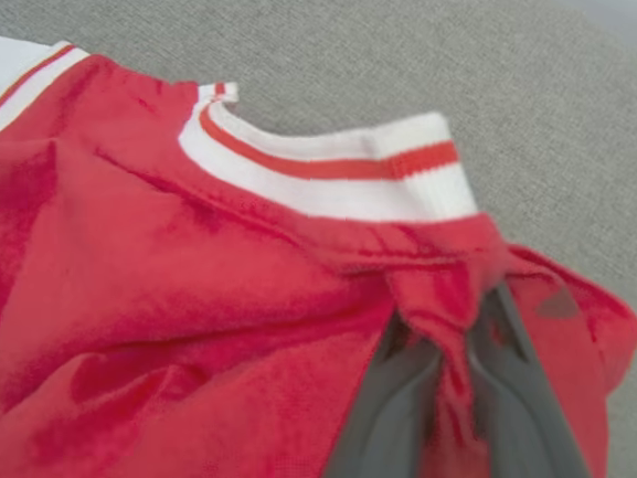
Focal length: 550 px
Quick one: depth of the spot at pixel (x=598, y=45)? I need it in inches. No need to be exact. 12 in
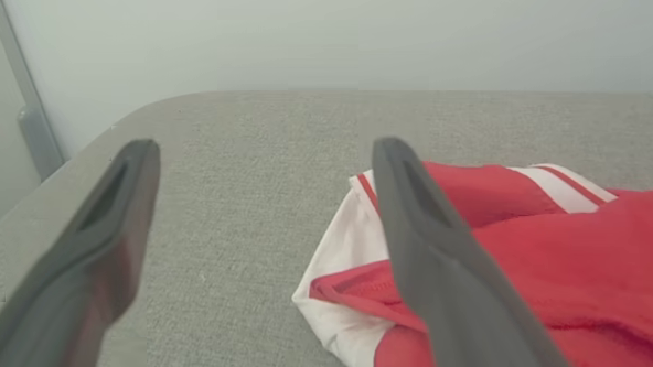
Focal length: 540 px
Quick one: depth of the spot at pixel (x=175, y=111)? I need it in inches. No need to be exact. 20 in
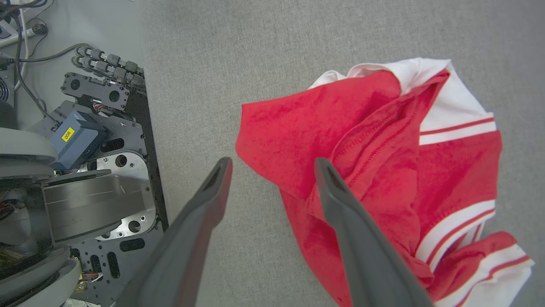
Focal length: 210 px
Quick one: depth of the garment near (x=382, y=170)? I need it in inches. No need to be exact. 7 in
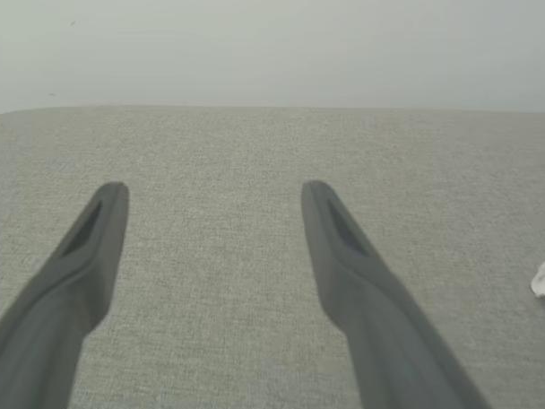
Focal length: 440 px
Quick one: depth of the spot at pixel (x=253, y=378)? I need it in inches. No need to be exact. 8 in
